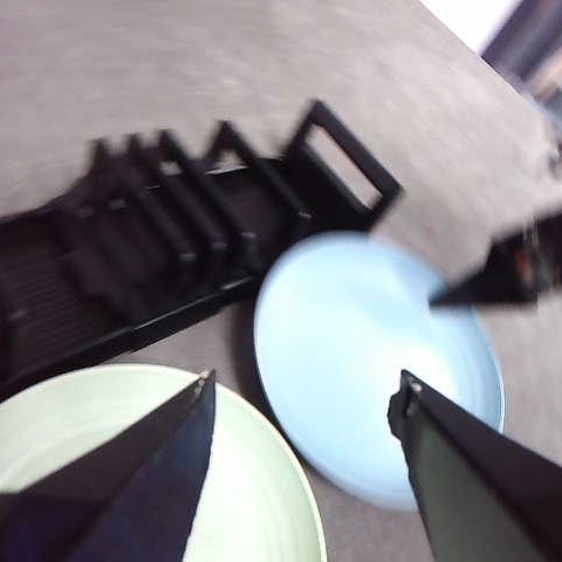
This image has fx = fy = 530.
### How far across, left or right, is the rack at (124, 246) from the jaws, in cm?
12.5 centimetres left.

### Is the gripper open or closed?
The gripper is open.

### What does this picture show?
A gripper is held over a light blue plate and a pale green plate beside a black rack on a grey surface.

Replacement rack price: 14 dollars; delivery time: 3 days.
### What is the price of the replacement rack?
14 dollars

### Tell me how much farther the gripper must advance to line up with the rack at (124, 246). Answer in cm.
About 23.6 centimetres.

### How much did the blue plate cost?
Can't tell from the photo.

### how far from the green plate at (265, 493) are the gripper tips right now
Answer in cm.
About 21.2 centimetres.

